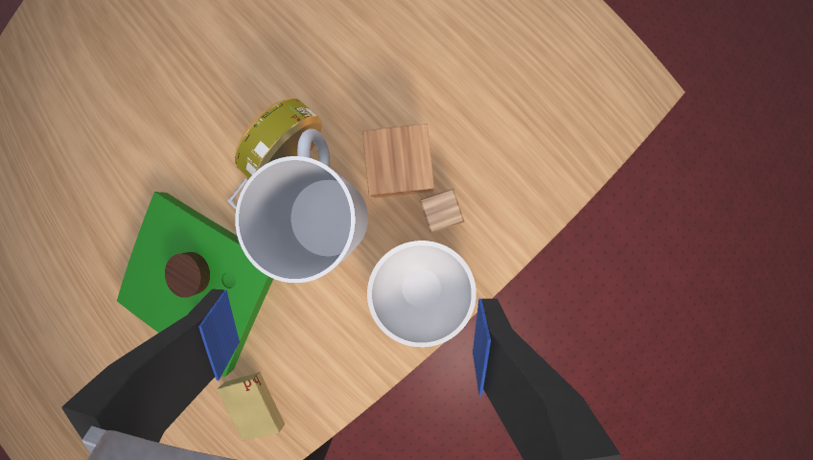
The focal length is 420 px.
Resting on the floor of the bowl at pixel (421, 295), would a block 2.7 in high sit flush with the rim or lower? no
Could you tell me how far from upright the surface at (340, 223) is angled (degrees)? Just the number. 90
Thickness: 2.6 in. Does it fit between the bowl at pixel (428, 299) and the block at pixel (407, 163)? no
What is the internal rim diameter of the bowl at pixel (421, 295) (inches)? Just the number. 3.6
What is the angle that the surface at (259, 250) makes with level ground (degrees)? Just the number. 88
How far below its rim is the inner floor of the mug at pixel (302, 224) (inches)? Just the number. 4.5
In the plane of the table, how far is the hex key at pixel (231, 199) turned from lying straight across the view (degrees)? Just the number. 49
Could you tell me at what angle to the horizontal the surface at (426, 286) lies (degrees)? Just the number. 0
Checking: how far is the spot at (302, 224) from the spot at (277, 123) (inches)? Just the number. 4.6
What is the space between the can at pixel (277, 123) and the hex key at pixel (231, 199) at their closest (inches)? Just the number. 0.9
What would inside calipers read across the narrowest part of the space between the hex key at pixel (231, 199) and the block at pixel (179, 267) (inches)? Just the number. 0.9
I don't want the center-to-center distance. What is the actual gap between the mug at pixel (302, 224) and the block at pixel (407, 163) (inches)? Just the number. 0.3
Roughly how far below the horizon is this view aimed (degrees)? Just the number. 87
